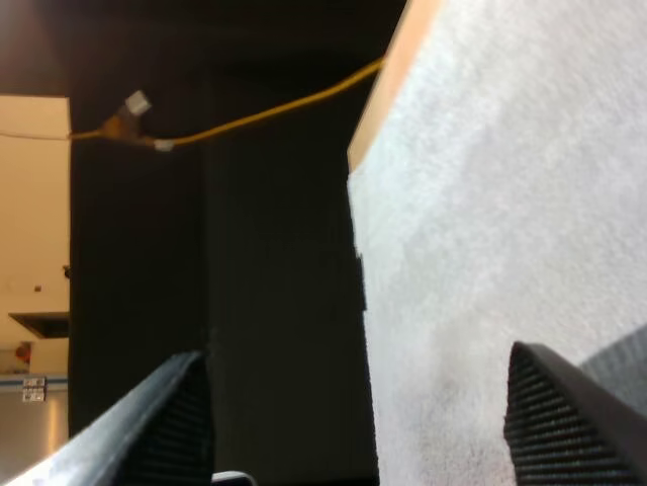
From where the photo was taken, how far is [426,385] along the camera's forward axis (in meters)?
0.582

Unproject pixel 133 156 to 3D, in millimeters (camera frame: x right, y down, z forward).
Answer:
(-355, -173, 1116)

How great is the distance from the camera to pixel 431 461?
56.1 cm

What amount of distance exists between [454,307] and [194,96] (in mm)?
757

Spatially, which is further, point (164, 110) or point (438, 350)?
point (164, 110)

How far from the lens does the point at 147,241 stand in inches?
43.66

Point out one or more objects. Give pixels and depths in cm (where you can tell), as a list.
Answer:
- mat (505, 203): 43.5 cm
- yellow cable (270, 112)

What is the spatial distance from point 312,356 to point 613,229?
81.7 cm

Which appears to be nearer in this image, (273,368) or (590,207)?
(590,207)

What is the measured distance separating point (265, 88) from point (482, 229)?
0.724 meters

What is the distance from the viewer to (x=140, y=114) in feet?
3.639

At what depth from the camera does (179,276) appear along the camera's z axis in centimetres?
110.9

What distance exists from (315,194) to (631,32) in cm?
82.8

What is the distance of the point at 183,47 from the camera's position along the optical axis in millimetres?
997

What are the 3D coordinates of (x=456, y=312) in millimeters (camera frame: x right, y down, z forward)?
(105, 50, 518)

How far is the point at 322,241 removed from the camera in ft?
3.647

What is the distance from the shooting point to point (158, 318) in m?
1.100

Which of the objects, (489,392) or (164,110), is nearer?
(489,392)
